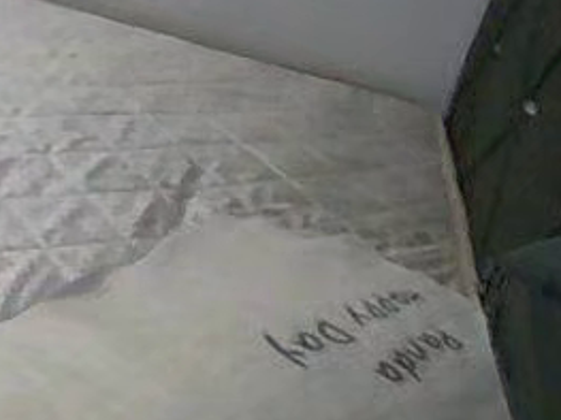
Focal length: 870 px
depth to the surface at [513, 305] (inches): 4.2
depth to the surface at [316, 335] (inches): 20.3
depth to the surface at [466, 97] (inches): 53.0
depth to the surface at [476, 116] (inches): 48.8
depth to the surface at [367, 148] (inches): 49.7
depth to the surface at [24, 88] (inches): 44.2
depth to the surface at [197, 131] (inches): 45.3
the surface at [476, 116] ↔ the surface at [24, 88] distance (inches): 24.0
